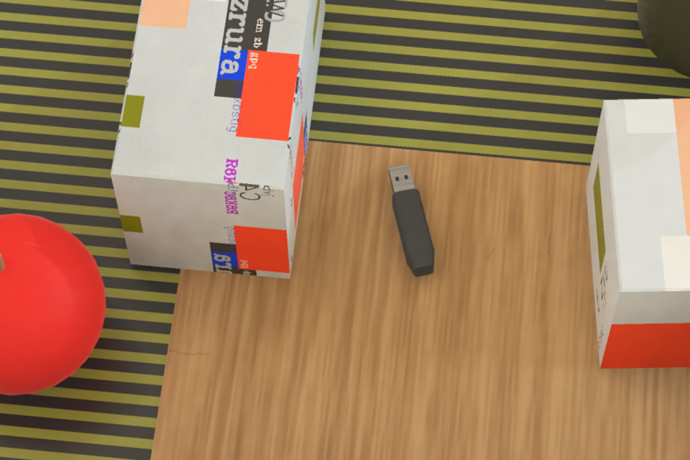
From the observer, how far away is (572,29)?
0.84 meters

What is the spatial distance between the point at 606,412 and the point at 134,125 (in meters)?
0.20

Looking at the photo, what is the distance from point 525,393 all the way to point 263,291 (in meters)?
0.11

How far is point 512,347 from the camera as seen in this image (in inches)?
30.76

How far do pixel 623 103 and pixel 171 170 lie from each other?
0.16m

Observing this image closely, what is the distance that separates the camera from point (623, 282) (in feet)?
2.35

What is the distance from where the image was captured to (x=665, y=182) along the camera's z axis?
734 mm

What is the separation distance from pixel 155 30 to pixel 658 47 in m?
0.21

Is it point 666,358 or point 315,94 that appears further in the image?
point 315,94

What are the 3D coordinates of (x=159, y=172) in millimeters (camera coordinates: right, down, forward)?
(-65, -20, 732)

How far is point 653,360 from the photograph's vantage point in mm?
770

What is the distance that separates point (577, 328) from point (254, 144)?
14.5 cm

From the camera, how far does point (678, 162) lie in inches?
29.06

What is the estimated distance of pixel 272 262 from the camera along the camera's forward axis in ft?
2.57

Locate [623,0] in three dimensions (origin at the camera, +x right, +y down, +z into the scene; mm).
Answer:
(113, -93, 851)

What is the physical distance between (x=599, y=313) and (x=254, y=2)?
0.17m

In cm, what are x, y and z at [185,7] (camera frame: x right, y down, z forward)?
(-5.8, -8.1, 76.3)

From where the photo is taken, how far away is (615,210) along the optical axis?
2.394 feet

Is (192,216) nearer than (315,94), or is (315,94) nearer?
(192,216)

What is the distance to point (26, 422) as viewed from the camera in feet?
2.52

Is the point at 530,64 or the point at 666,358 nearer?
the point at 666,358
